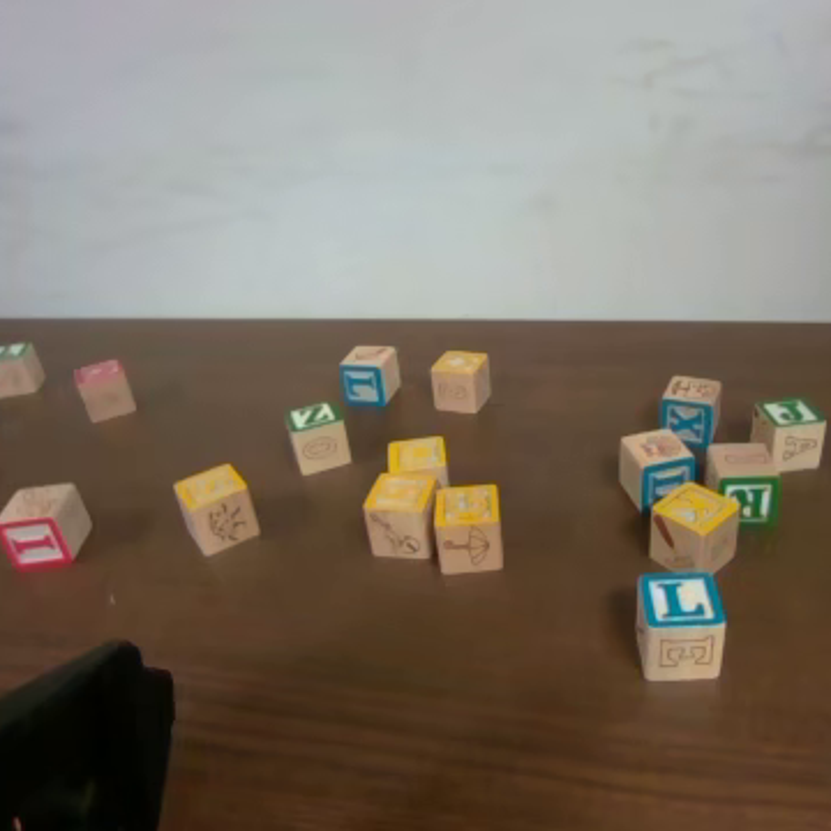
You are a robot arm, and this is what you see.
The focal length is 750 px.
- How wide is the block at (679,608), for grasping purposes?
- 1.3 inches.
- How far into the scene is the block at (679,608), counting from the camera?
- 11.7 inches.
